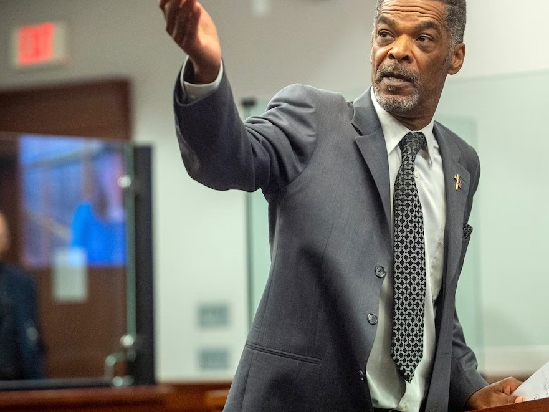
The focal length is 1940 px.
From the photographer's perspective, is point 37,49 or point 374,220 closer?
point 374,220

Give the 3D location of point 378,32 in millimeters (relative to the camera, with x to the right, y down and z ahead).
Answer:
(179, -299, 3332)

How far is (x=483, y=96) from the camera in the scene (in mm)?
7642

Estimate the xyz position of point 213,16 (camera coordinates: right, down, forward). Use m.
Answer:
(-0.34, -1.05, 10.79)

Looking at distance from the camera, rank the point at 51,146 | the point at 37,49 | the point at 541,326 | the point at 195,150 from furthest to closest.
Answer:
the point at 37,49
the point at 51,146
the point at 541,326
the point at 195,150

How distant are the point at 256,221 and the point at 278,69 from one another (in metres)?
3.35

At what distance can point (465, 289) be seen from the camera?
7.55 m

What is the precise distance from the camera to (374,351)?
3.13 metres

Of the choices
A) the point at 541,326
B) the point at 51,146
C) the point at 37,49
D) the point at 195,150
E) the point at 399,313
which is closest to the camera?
the point at 195,150

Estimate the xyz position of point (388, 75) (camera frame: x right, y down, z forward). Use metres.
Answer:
(0.19, -0.22, 3.28)

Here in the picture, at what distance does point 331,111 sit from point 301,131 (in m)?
0.17

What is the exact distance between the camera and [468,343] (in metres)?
7.68

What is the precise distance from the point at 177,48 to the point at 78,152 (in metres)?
1.29

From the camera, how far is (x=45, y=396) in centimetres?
883

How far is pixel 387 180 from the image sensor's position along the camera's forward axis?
317 centimetres

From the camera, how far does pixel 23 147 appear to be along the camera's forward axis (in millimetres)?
9389

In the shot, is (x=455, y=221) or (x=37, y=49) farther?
(x=37, y=49)

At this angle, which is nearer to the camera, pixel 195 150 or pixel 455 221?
pixel 195 150

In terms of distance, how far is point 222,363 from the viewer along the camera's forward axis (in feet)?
34.0

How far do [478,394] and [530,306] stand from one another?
4.27 metres

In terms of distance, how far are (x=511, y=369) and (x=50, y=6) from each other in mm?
4952

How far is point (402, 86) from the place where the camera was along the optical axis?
3266mm

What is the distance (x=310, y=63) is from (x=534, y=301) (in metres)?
2.96
